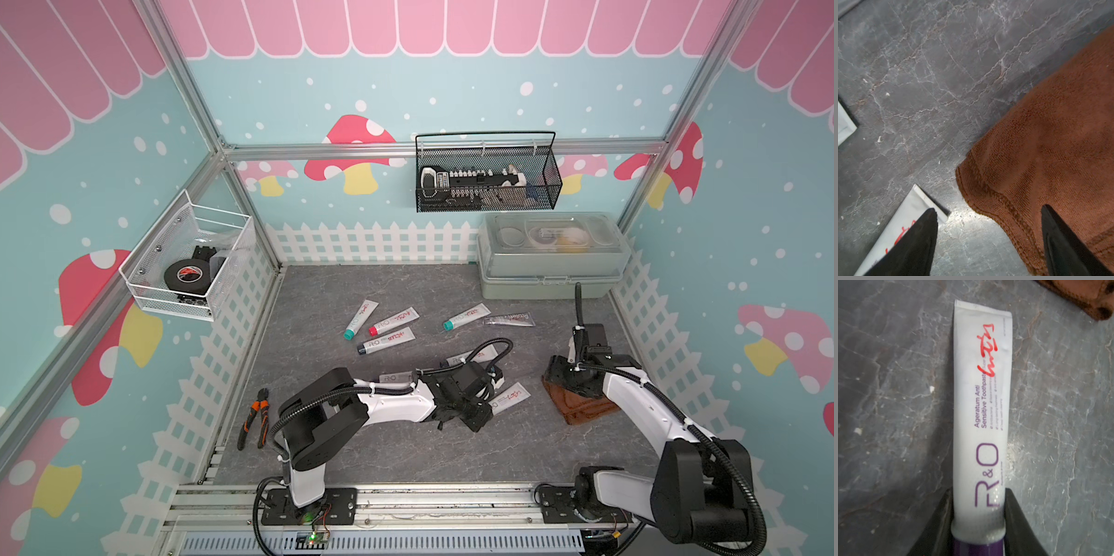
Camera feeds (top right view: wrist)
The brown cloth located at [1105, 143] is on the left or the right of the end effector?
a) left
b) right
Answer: b) right
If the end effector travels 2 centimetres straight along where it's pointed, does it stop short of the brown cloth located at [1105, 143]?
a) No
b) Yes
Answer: b) Yes
